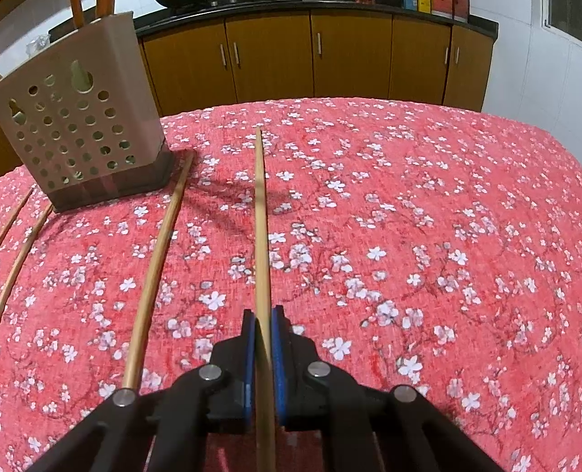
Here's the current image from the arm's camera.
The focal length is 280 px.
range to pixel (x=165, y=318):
12.9 centimeters
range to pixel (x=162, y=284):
14.4 centimeters
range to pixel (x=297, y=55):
110.5 centimeters
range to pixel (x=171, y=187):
20.6 centimeters
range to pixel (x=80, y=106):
13.8 centimeters
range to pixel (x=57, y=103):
12.8 centimeters
